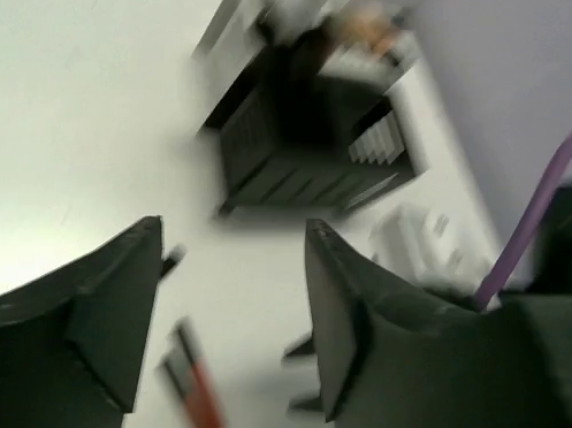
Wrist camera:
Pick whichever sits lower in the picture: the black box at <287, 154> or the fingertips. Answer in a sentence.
The fingertips are lower in the picture.

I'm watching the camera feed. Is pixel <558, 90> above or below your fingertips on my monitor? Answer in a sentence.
Pixel <558, 90> appears above the fingertips in the picture.

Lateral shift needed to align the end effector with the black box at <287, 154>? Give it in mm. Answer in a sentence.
The off-center distance of the black box at <287, 154> from the gripper centerline is 38 millimeters to the right.

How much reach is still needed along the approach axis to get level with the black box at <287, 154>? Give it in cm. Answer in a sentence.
For the fingertips to be even with the black box at <287, 154>, the arm must advance 18.0 centimeters.

